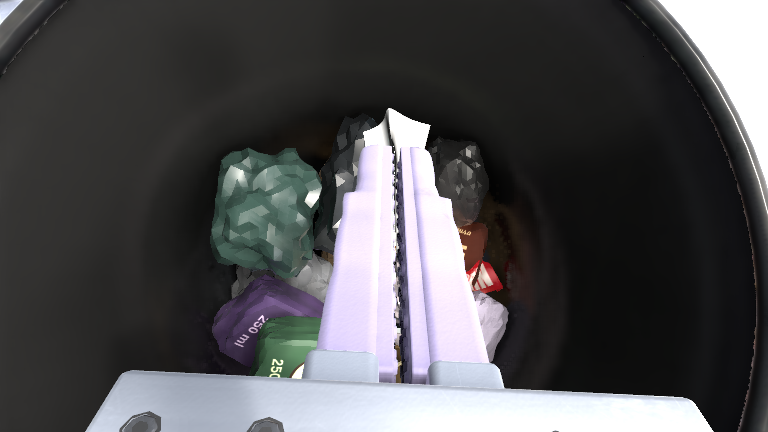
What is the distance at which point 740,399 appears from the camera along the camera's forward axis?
0.147m

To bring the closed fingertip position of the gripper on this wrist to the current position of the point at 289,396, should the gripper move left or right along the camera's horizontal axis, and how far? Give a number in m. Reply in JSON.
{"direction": "left", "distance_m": 0.017}

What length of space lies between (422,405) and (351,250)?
0.165 feet

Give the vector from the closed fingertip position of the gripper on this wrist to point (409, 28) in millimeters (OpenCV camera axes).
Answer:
(9, -78, 63)

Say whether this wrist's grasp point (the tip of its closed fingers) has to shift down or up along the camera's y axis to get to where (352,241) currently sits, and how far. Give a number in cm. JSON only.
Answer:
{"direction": "down", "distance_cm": 2.5}

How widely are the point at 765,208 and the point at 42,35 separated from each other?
0.805 ft

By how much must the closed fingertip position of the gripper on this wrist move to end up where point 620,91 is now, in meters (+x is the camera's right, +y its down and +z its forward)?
(0.095, -0.034, 0.020)

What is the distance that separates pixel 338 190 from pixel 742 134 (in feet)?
0.691

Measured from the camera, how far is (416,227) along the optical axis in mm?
117

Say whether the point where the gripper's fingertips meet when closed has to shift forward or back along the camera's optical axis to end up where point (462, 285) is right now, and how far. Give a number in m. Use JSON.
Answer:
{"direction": "back", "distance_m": 0.070}

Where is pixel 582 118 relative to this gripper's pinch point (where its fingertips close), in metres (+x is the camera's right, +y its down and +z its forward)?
(0.091, -0.028, 0.047)

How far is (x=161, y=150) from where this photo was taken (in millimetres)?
236

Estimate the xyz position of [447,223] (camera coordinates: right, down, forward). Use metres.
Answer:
(0.017, 0.002, 0.118)

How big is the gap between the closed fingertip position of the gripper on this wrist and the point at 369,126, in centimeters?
14.4

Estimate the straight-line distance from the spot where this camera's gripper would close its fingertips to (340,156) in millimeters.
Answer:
140

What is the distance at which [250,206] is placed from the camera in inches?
10.47

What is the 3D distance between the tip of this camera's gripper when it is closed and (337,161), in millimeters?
141

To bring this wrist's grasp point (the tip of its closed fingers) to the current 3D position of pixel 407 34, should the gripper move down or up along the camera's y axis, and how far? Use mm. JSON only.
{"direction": "up", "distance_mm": 77}

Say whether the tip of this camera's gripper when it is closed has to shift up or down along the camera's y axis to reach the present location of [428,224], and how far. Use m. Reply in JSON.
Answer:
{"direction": "down", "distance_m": 0.021}

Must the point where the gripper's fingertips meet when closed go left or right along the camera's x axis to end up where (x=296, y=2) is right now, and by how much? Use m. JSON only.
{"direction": "left", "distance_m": 0.045}
